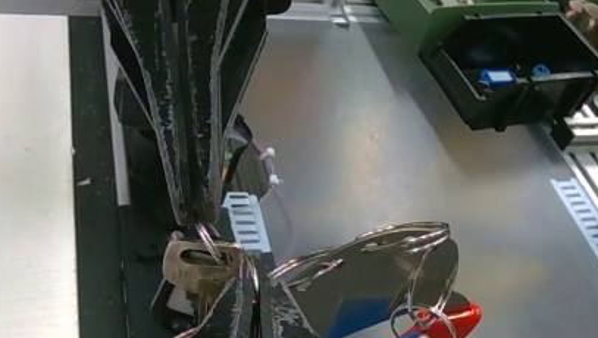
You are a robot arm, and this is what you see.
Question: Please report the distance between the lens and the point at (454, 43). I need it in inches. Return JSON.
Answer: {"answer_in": 30.8}

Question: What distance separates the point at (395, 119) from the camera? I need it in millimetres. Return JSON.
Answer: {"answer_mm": 719}

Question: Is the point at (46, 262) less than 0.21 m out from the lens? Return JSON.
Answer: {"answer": false}

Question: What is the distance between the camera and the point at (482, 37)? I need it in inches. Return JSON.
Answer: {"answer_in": 31.9}

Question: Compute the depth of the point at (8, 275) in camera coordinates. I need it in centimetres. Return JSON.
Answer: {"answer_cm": 48.0}

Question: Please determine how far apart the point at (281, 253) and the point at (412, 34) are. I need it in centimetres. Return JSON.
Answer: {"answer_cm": 36.7}

